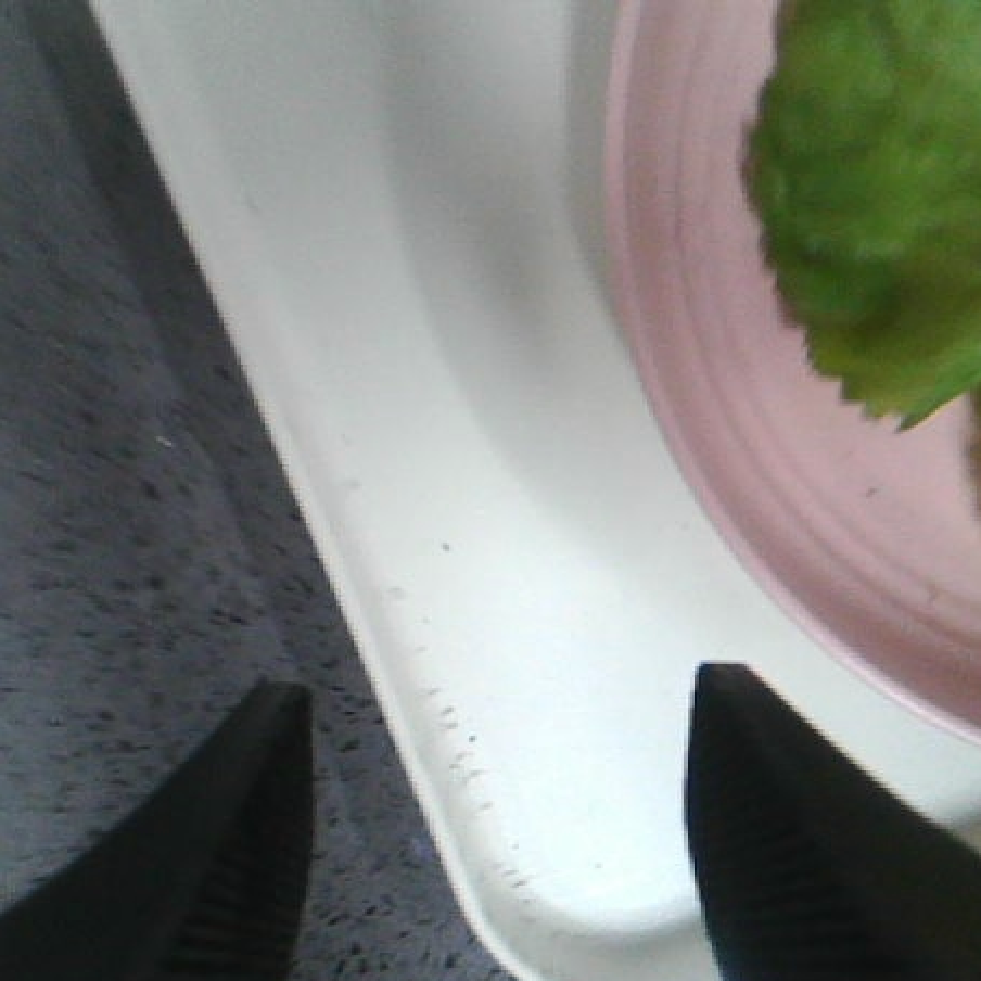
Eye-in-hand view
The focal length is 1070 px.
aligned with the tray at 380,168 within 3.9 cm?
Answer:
Nope
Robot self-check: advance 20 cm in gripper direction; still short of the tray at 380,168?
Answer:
Nope
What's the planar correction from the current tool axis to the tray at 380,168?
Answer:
Left: 2.1 cm; up: 5.0 cm
